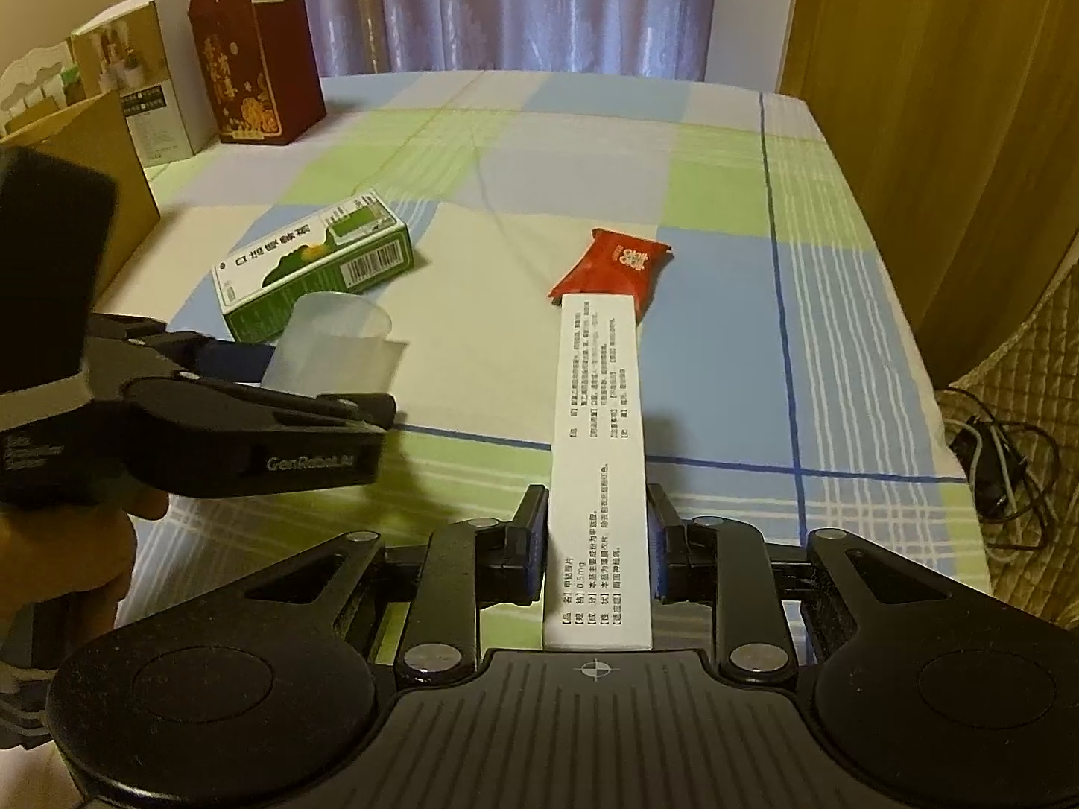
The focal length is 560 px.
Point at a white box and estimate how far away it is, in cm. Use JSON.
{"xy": [597, 549], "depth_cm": 11.3}
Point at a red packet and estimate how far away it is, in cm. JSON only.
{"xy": [618, 263], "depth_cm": 29.1}
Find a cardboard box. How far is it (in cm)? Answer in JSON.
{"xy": [254, 45], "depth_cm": 35.3}
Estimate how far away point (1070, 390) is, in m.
0.494
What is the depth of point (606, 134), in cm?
43.1
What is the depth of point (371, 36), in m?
1.206
